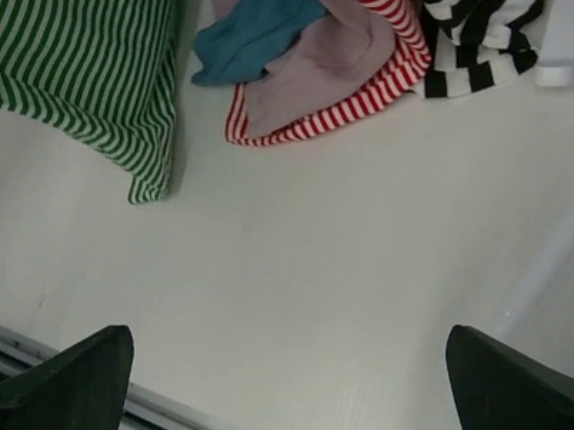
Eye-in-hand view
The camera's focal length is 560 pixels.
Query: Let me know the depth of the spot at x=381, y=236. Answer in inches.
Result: 18.5 in.
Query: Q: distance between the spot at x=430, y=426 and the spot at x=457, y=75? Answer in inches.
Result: 11.4 in.
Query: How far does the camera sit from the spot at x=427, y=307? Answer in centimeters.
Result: 43.4 cm.
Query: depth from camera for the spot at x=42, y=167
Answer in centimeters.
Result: 71.2 cm.
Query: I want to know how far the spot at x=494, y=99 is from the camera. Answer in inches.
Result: 18.3 in.
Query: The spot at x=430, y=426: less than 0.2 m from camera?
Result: No.
